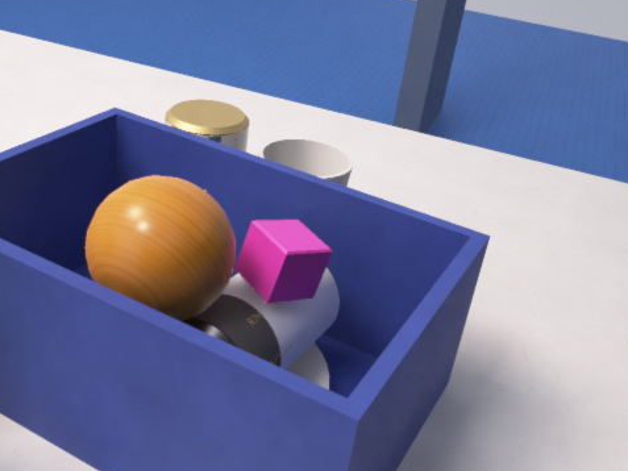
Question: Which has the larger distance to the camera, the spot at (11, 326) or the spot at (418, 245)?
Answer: The spot at (418, 245) sits farther back.

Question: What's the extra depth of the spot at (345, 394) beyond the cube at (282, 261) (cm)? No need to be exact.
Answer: Close to 9 centimetres.

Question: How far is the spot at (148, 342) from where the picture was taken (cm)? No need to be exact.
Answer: Estimated at 37 centimetres.

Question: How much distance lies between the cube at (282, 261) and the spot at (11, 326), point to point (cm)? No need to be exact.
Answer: Somewhere around 15 centimetres.

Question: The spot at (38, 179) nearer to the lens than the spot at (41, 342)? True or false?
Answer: false

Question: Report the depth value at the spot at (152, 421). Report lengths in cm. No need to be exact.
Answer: The depth is 39 centimetres.

